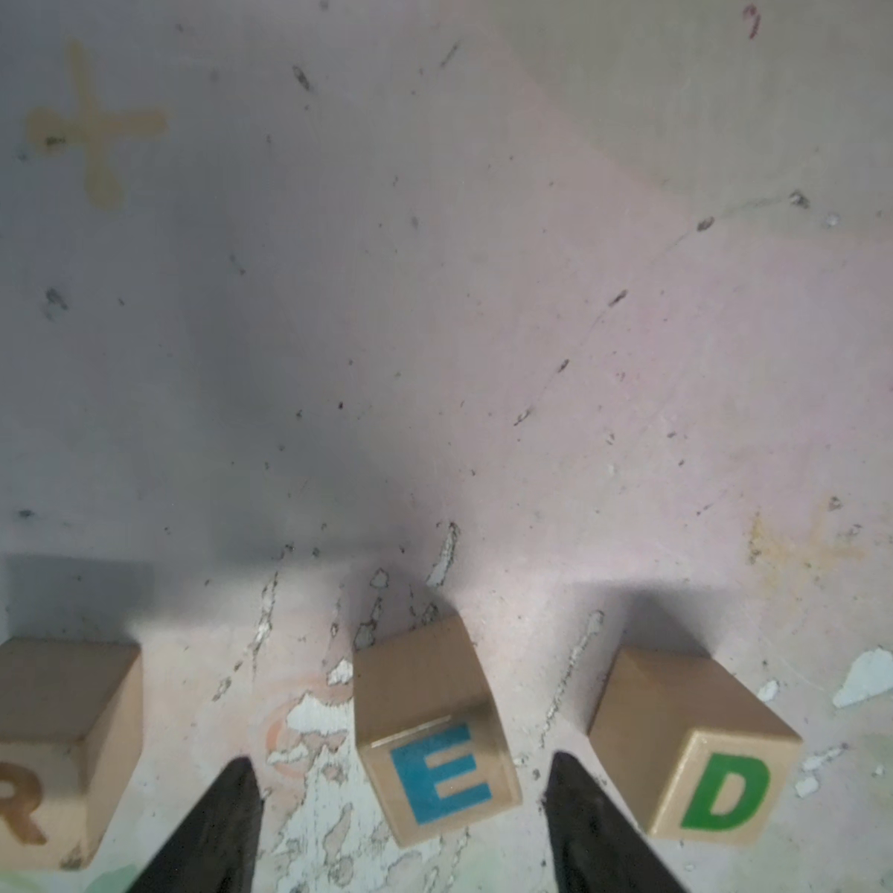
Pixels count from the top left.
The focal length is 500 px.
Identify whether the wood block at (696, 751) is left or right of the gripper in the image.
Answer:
right
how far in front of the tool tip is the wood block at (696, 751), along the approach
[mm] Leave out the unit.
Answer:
10
